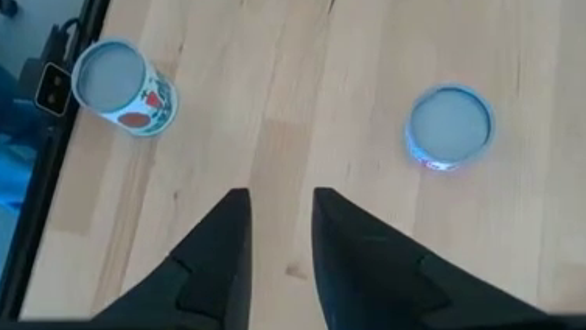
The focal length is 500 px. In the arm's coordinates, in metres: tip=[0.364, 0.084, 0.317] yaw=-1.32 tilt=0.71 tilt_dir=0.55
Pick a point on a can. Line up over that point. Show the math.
Can: at (122, 89)
Where the gripper would land: (348, 268)
Error right in the picture: about -0.171 m
Error up in the picture: about 0.142 m
Picture right, in the arm's axes = (cos(yaw), sin(yaw)) = (cos(-1.32), sin(-1.32)) = (0.248, -0.969)
Picture up, in the arm's axes = (-sin(yaw), cos(yaw)) = (0.969, 0.248)
Move = error right * picture right + error up * picture up = -0.171 * (0.248, -0.969) + 0.142 * (0.969, 0.248) = (0.095, 0.201) m
Target = tip + move = (0.364, 0.084) + (0.095, 0.201) = (0.459, 0.285) m
Length of the move = sqrt(0.095^2 + 0.201^2) = 0.222 m
Lined up already (within 0.02 m)? 0.222 >= 0.02, so no
